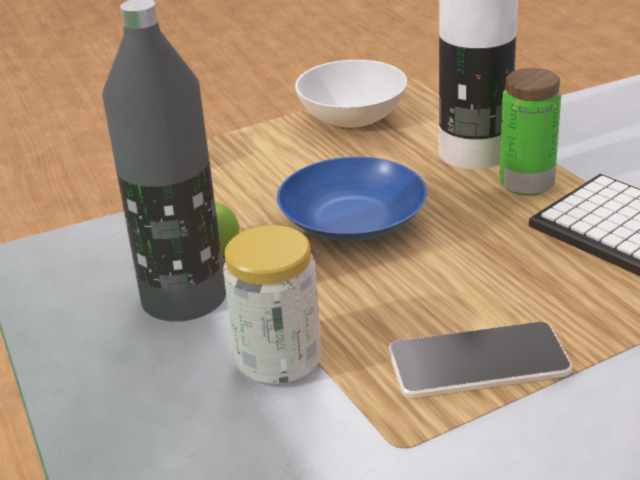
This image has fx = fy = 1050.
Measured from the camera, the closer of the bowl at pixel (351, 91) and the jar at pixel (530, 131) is the jar.
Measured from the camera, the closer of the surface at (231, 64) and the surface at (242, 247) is the surface at (242, 247).
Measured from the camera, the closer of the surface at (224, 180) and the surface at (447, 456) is the surface at (447, 456).
